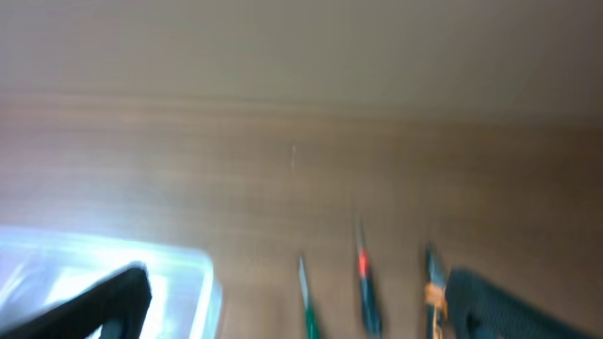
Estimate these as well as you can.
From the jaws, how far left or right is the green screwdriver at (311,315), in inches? 0.6 in to the right.
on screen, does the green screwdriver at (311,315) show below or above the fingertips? Below.
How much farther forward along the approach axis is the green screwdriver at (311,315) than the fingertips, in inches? Approximately 7.5 in.
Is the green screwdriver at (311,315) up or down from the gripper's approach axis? Down.
